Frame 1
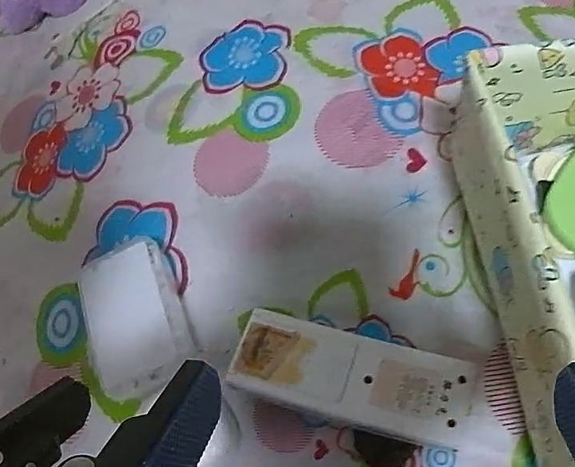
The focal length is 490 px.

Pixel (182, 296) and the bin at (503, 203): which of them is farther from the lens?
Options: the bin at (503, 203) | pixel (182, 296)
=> pixel (182, 296)
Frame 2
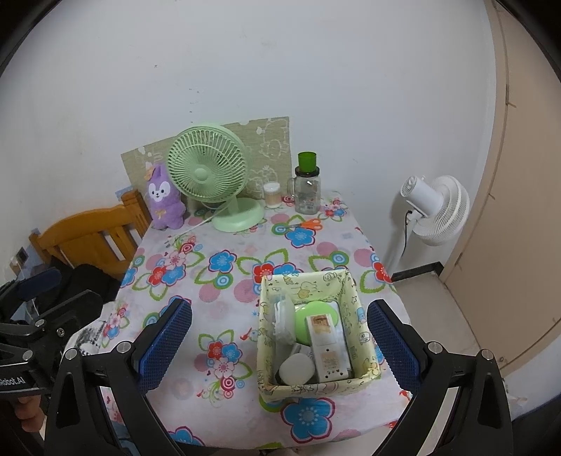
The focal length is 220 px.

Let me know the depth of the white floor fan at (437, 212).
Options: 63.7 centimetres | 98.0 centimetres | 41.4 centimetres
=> 63.7 centimetres
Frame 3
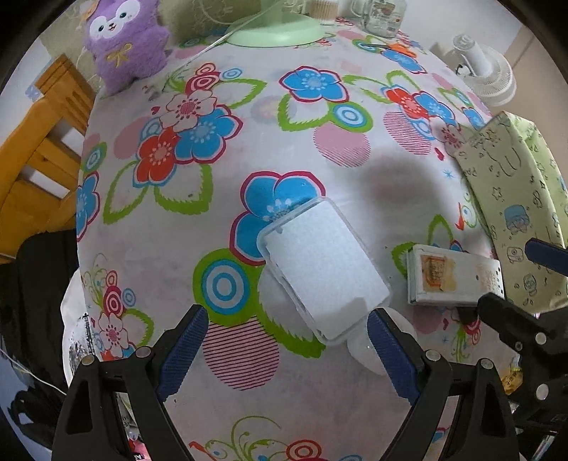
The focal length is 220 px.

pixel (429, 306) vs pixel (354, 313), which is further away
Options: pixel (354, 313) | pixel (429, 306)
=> pixel (429, 306)
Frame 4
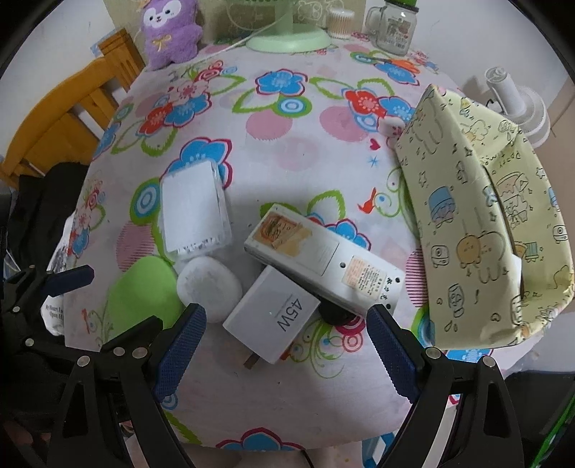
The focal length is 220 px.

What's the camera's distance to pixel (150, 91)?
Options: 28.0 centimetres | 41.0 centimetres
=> 28.0 centimetres
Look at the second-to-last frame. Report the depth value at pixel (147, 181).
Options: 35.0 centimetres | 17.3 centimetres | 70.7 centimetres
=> 17.3 centimetres
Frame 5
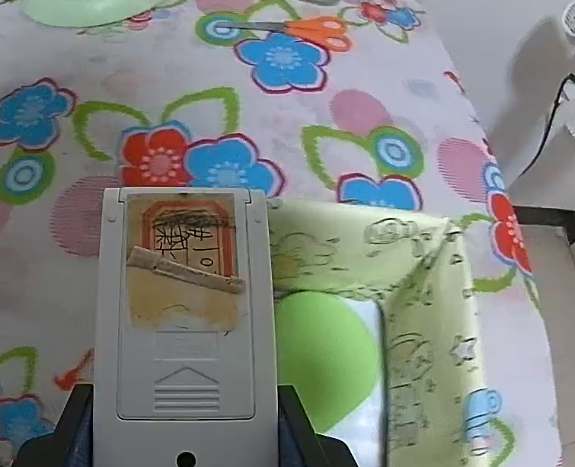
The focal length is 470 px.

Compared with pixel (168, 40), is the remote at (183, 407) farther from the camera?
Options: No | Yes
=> No
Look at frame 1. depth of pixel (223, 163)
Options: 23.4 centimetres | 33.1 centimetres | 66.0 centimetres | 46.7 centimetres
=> 33.1 centimetres
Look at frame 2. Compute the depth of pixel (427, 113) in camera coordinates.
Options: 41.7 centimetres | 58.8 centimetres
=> 58.8 centimetres
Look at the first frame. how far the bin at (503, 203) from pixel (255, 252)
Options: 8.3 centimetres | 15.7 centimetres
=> 15.7 centimetres
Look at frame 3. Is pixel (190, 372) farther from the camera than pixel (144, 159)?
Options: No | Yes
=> No
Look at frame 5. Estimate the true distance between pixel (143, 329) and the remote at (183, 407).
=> 2.1 centimetres
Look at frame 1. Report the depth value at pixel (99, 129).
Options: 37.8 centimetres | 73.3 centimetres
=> 37.8 centimetres
